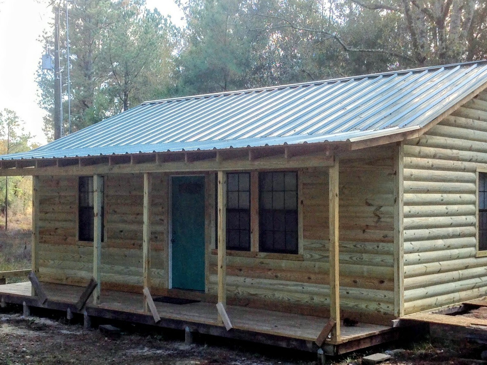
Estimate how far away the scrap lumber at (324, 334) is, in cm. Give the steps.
Edge pixels: (333, 319), (317, 345)
Actual span ≈ 37.7 cm
Span in the image = √((333 − 317)² + (345 − 319)²) = 31 px
Focal length ≈ 630 px
Distance from the camera = focal length × actual span ÷ span in the image = 630 × 37.7 ÷ 31 = 766.2 cm
